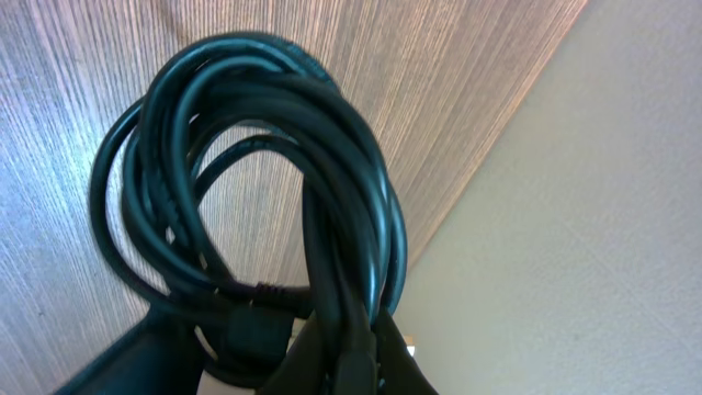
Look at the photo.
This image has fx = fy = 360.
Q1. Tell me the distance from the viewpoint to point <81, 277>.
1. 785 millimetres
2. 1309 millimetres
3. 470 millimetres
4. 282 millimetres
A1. 4

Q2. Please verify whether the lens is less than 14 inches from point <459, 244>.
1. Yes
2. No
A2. 2

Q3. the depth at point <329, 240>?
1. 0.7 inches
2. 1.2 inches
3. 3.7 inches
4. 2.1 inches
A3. 3

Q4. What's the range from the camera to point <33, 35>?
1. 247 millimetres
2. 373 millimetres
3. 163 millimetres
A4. 3

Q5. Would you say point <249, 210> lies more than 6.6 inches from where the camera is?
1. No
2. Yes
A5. 2

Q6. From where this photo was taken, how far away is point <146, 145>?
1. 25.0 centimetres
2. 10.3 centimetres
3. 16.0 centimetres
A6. 2

